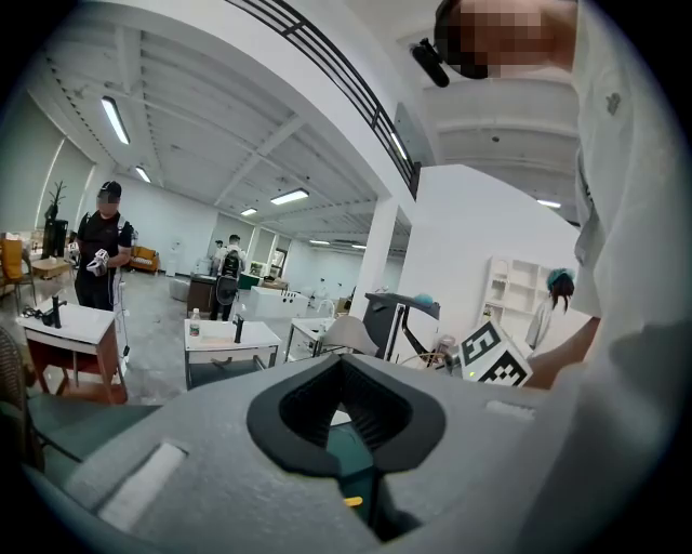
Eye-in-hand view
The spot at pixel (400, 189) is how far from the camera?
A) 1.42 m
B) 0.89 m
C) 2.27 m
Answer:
C)
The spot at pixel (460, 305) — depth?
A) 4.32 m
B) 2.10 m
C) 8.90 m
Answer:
B)
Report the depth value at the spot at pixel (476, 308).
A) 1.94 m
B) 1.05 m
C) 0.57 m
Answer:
A)
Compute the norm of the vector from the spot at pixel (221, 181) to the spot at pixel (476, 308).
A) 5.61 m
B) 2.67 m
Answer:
A)
